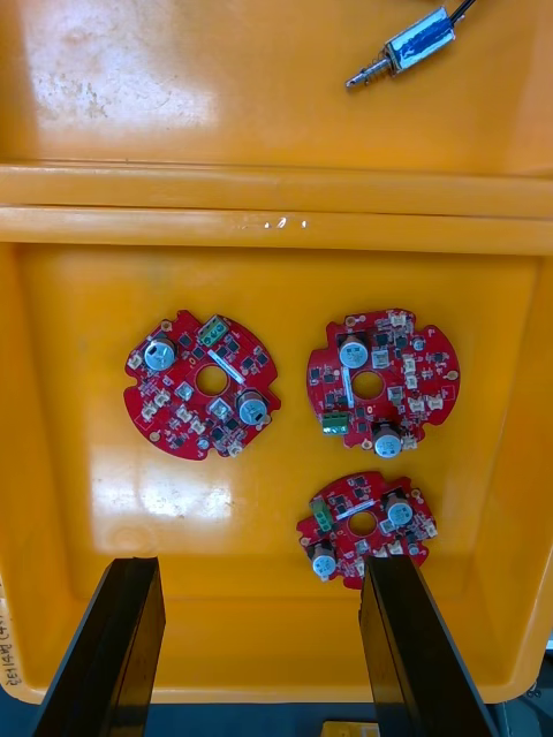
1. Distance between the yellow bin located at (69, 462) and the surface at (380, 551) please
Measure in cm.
22.3
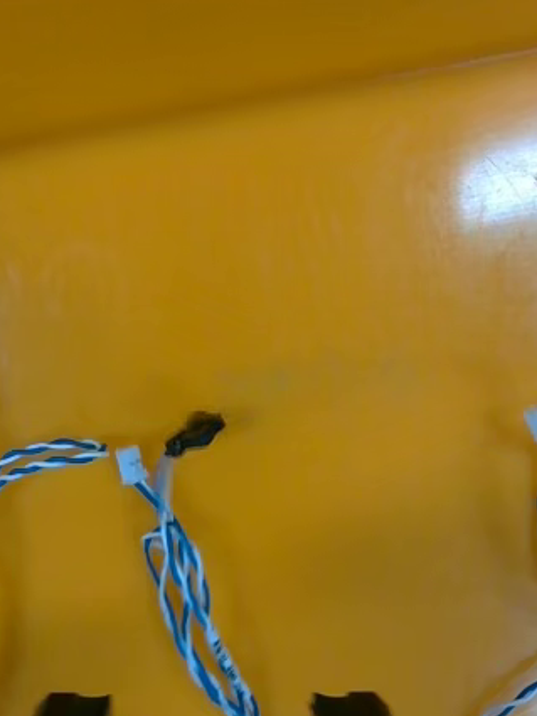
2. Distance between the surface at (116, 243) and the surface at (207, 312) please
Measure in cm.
2.6
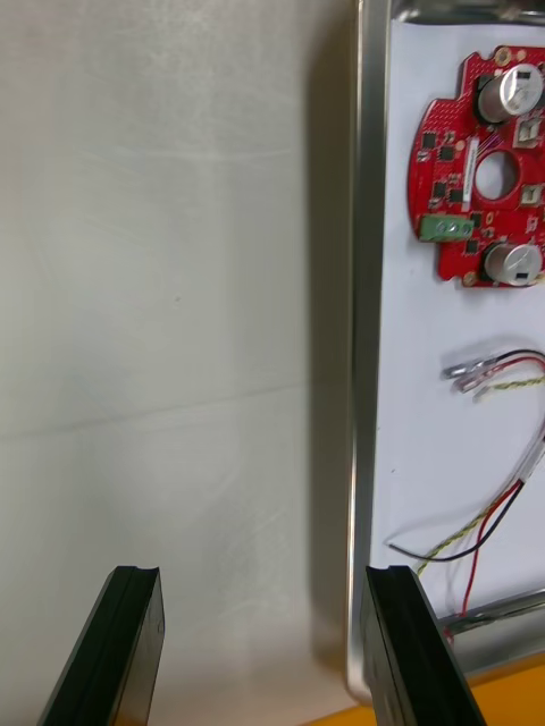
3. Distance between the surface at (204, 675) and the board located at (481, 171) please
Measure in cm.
28.2
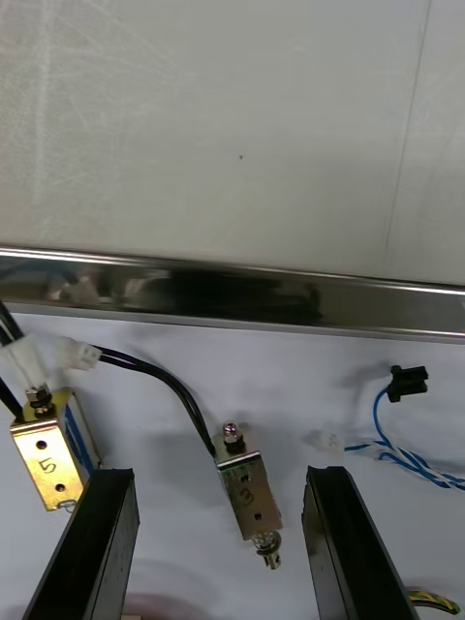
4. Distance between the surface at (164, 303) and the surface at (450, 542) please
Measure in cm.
14.5
